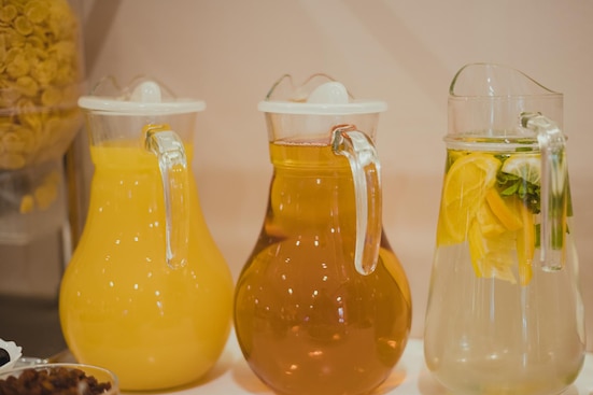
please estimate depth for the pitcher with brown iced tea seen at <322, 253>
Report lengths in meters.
1.003 m
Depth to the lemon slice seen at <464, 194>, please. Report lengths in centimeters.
97.5 cm
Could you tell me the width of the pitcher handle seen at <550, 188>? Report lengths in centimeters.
1.9 cm
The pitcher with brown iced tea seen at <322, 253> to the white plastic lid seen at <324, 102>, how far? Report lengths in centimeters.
11.9 cm
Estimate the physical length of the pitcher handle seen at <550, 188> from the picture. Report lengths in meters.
0.111 m
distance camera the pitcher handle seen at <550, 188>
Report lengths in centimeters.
91.6 cm
